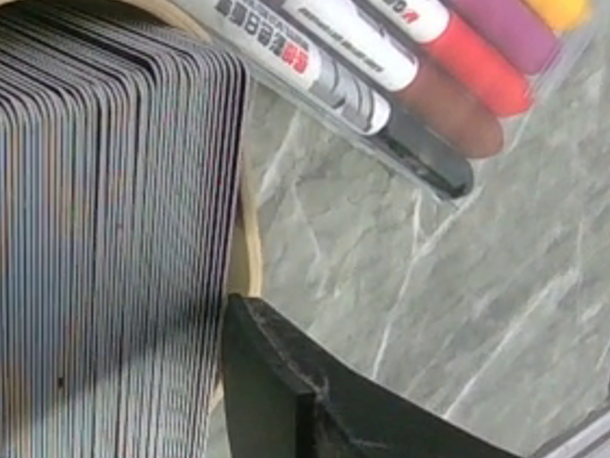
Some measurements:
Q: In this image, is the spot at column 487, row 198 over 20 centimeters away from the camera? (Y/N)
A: Y
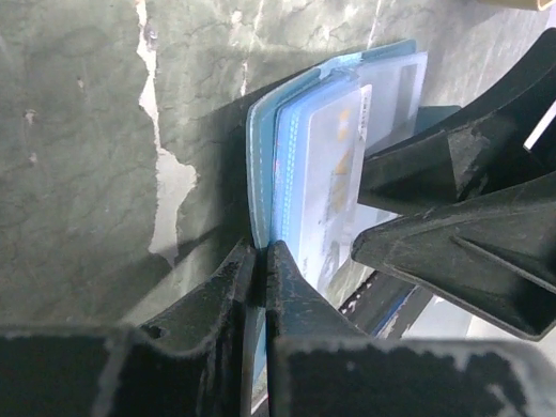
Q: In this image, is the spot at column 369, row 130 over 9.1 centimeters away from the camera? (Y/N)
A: Y
